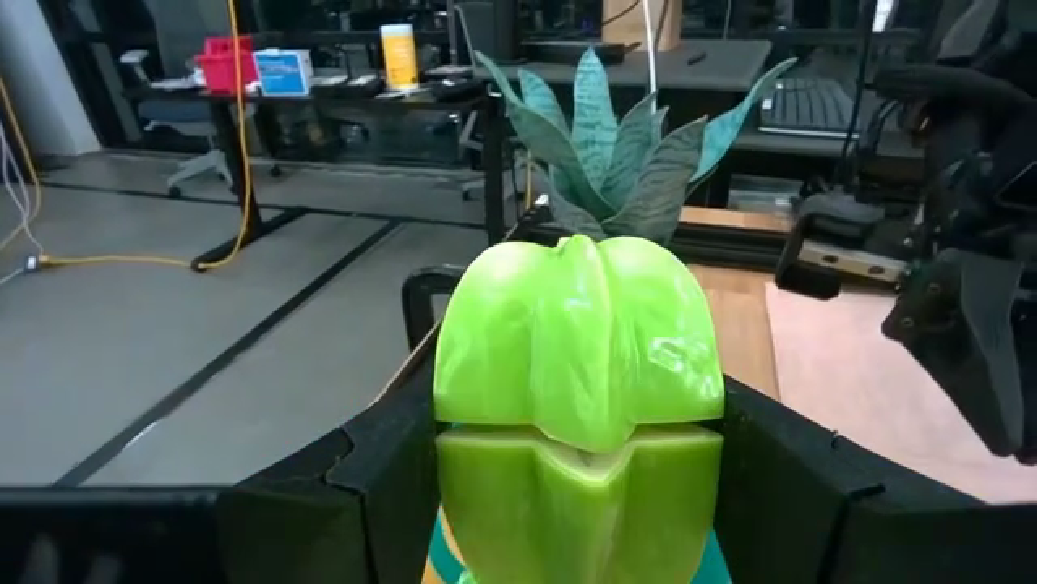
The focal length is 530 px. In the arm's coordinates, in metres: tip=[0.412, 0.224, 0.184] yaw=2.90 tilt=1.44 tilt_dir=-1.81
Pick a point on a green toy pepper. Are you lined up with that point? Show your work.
Green toy pepper: at (576, 382)
Spot straight below the gripper: (571, 388)
Error right in the image ≈ -0.002 m
Error up in the image ≈ -0.023 m
Image right, in the arm's axes = (cos(yaw), sin(yaw)) = (cos(2.90), sin(2.90)) = (-0.971, 0.239)
Image up, in the arm's axes = (-sin(yaw), cos(yaw)) = (-0.239, -0.971)
Move = error right × image right + error up × image up = -0.002 × (-0.971, 0.239) + (-0.023) × (-0.239, -0.971) = (0.007, 0.022) m
Target = tip + move = (0.412, 0.224) + (0.007, 0.022) = (0.419, 0.246) m
Distance to move = √(0.007² + 0.022²) = 0.023 m
Lined up (within 0.02 m)? 0.023 ≥ 0.02, so no
